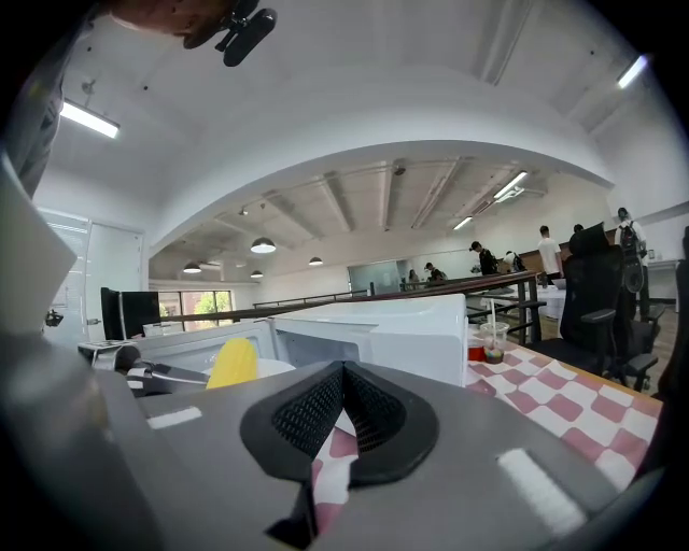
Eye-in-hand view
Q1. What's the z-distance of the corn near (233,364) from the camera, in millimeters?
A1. 148

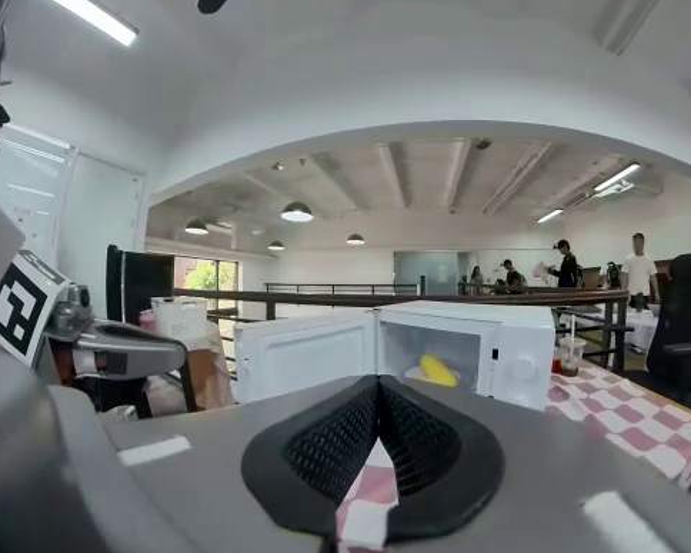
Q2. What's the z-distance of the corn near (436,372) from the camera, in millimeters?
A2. 514

